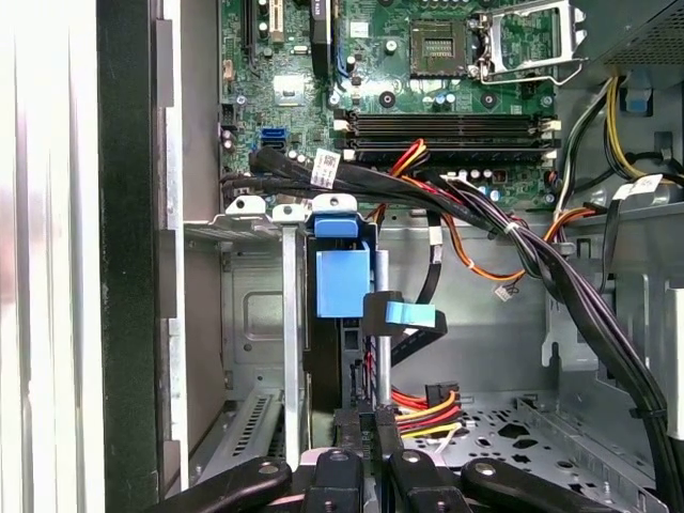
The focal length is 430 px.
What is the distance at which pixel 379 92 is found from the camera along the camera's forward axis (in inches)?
11.95

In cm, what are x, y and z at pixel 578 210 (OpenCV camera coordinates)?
(16.0, -3.4, 28.2)

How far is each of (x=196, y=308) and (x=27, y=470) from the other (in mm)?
210

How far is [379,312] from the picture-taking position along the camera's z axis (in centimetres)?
13.7

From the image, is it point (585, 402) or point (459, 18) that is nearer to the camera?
point (585, 402)

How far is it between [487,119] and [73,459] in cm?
39.6

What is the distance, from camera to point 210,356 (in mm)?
269

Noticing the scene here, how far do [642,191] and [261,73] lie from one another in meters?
0.250

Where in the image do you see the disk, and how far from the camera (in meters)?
[342,281], 0.165 meters

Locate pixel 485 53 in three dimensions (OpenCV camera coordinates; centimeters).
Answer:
(10.5, -14.9, 30.3)

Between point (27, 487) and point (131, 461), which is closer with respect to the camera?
point (131, 461)

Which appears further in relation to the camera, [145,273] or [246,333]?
[246,333]

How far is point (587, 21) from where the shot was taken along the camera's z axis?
279 millimetres

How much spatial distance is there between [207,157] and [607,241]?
244mm

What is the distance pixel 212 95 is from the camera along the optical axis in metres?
0.281

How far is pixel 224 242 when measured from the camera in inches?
11.93

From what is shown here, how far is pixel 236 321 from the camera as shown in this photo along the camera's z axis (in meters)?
0.311

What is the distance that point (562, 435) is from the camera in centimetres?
25.5
